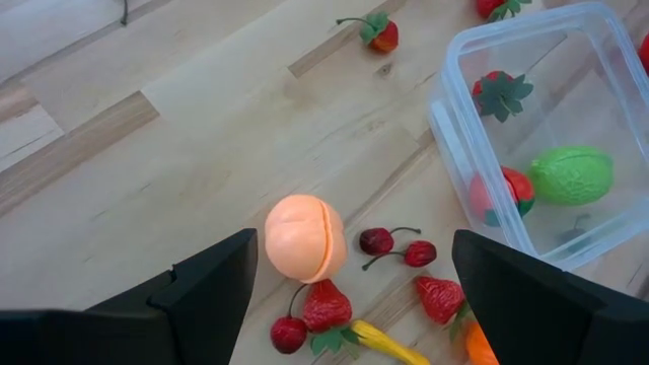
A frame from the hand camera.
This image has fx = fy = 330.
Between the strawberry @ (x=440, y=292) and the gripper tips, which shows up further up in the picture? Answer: the gripper tips
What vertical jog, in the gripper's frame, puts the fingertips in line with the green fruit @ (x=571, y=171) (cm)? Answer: down by 2.1
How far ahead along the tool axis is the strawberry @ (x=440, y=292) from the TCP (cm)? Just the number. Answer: 9.5
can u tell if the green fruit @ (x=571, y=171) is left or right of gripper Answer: right
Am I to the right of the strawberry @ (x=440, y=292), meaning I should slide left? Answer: no
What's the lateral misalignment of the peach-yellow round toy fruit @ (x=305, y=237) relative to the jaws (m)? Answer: left by 0.023
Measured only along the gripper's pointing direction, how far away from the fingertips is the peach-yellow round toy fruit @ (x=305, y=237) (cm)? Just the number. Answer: 7.3
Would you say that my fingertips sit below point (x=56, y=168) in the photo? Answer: yes
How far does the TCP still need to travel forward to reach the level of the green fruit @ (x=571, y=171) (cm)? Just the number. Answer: 14.7
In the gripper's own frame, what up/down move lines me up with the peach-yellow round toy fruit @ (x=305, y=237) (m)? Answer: down by 0.038
